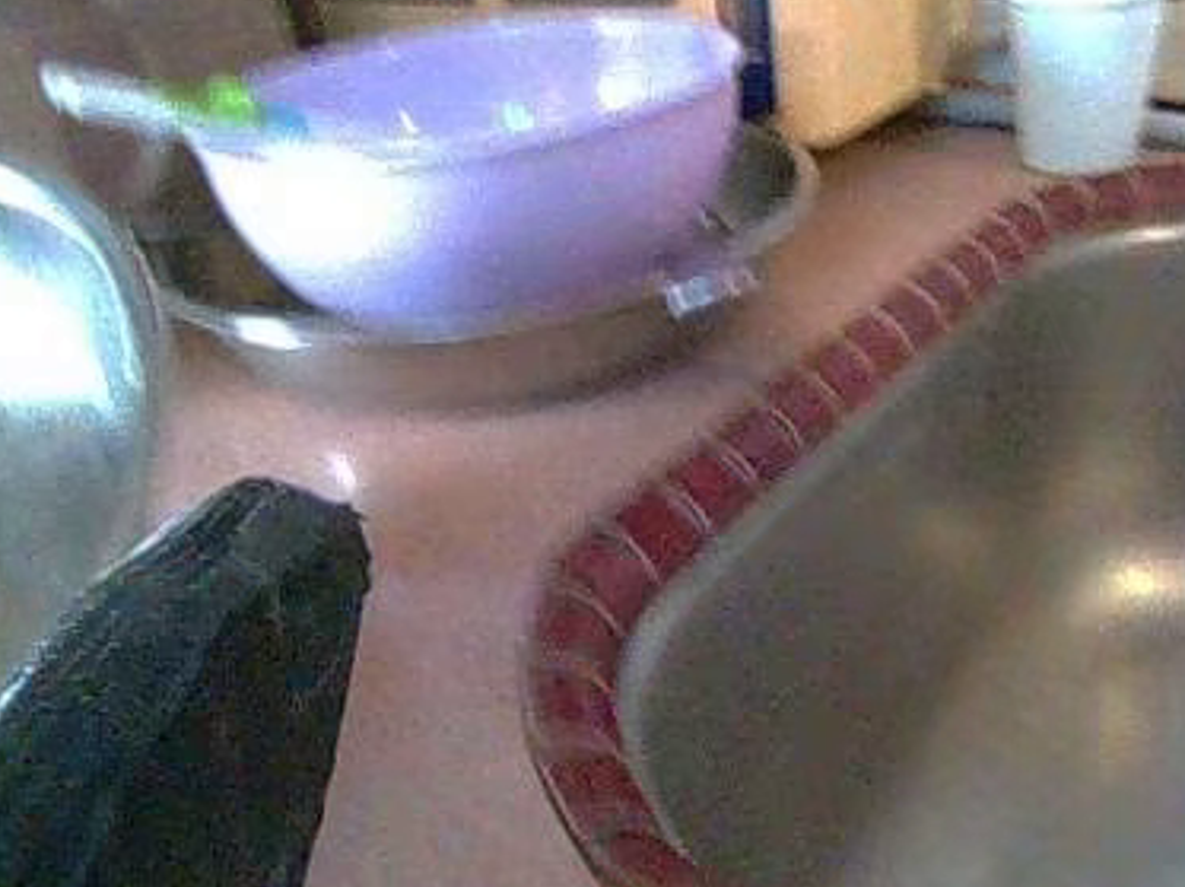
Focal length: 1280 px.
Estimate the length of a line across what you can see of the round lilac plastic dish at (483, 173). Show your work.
Real span ~ 12.3 cm
Opposite edges: (229, 217), (730, 132)
Apparent span = sqrt((730 - 229)**2 + (217 - 132)**2) = 508 px
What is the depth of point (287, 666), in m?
0.081
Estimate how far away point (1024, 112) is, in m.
0.407
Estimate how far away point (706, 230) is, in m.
0.321
